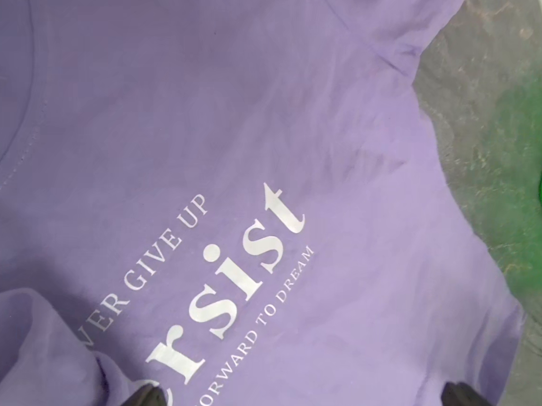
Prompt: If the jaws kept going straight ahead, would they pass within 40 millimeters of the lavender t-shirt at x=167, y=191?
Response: no

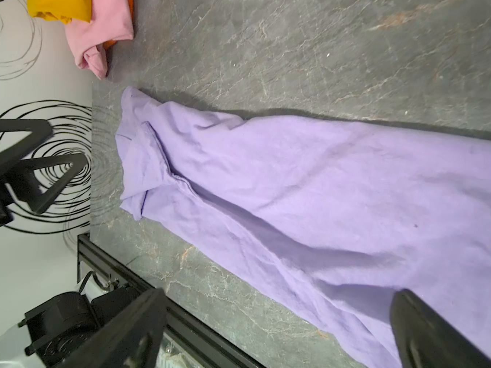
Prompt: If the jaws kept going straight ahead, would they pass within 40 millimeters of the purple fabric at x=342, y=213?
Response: no

